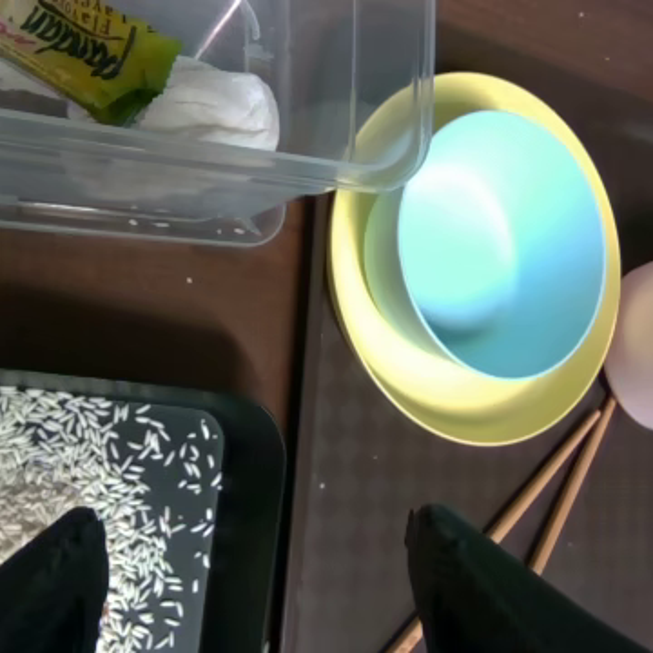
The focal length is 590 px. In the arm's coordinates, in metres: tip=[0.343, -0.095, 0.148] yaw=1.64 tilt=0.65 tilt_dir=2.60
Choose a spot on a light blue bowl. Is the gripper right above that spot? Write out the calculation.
Light blue bowl: at (497, 233)
Where the gripper would land: (94, 433)
Offset right in the image ~ 0.207 m
Offset up in the image ~ 0.100 m
Image right, in the arm's axes = (cos(yaw), sin(yaw)) = (cos(1.64), sin(1.64)) = (-0.069, 0.998)
Image up, in the arm's axes = (-sin(yaw), cos(yaw)) = (-0.998, -0.069)
Move = offset right * image right + offset up * image up = 0.207 * (-0.069, 0.998) + 0.100 * (-0.998, -0.069) = (-0.114, 0.200) m
Target = tip + move = (0.343, -0.095) + (-0.114, 0.200) = (0.229, 0.105) m
Length of the move = sqrt((-0.114)**2 + 0.200**2) = 0.230 m
Lined up (within 0.02 m)? 0.230 >= 0.02, so no
